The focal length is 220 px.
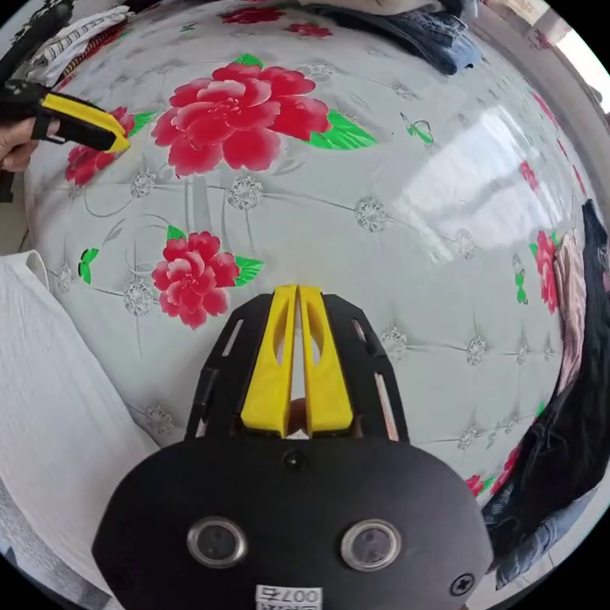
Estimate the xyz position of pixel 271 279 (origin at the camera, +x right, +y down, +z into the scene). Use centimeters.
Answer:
(-2.7, -2.0, 16.9)

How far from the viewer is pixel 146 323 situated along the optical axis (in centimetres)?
15.6

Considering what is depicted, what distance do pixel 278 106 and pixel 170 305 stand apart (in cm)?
22.8

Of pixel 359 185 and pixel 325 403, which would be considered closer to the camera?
pixel 325 403

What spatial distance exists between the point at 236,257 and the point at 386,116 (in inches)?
9.32

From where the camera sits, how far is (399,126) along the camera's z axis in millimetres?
186

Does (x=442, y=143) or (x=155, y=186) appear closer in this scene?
(x=155, y=186)

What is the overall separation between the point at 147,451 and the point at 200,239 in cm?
21.5

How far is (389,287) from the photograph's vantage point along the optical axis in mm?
182

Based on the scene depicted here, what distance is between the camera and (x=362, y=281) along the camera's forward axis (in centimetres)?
17.8

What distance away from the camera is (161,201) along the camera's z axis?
0.157 meters

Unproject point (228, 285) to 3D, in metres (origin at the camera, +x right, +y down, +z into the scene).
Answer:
(-0.061, -0.015, 0.165)

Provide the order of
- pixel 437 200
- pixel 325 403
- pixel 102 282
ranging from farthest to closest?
pixel 437 200
pixel 102 282
pixel 325 403

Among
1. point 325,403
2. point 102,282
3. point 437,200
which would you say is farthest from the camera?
point 437,200

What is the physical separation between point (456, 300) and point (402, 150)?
16.7cm

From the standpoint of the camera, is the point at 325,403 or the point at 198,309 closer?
the point at 325,403

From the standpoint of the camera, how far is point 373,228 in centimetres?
18.0

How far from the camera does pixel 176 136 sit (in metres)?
0.157

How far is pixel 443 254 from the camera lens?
189mm

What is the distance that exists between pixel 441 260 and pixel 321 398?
0.632 ft

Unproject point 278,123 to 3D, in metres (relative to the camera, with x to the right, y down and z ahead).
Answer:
(-0.023, -0.181, 0.169)

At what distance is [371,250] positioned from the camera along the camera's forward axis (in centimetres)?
17.9

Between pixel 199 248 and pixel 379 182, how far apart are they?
0.176 metres
